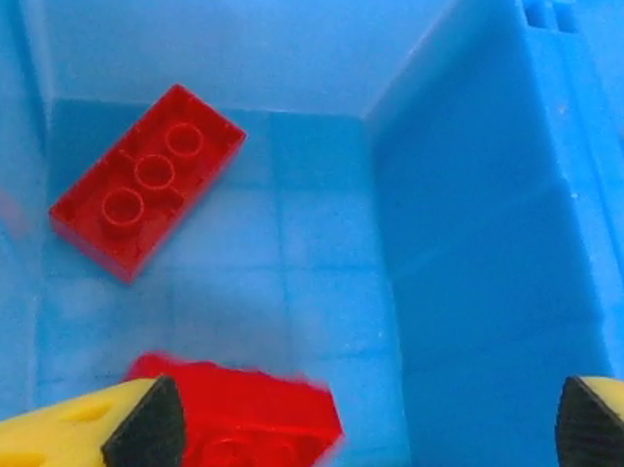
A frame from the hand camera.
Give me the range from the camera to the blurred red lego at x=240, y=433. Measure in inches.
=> 7.0 inches.
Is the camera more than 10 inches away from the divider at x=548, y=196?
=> no
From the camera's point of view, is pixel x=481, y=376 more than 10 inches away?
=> no
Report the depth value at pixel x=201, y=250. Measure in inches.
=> Its depth is about 9.1 inches.
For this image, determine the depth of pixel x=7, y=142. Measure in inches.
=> Approximately 6.0 inches.
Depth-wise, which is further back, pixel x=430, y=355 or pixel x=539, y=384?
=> It would be pixel x=430, y=355.
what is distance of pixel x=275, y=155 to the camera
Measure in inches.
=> Looks like 9.9 inches.
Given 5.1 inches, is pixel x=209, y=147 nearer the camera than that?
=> no
